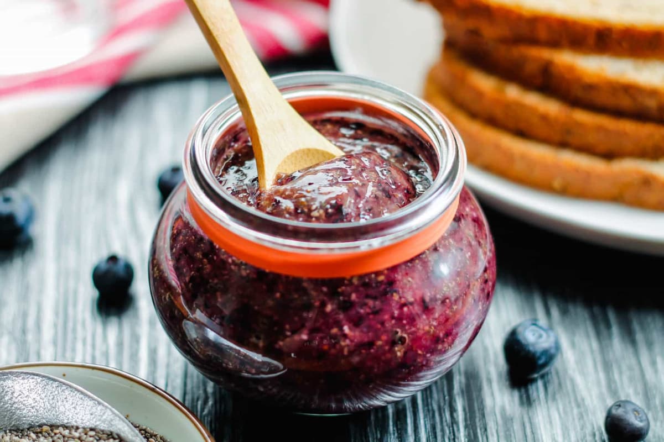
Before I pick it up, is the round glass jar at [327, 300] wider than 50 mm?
yes
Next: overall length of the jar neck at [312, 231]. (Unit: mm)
roughly 64 mm
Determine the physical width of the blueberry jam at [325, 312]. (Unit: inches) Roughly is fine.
roughly 3 in
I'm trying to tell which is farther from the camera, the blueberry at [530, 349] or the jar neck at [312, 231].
the blueberry
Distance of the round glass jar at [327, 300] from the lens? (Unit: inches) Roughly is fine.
roughly 10 in
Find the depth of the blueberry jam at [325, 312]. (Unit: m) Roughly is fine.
roughly 0.25 m
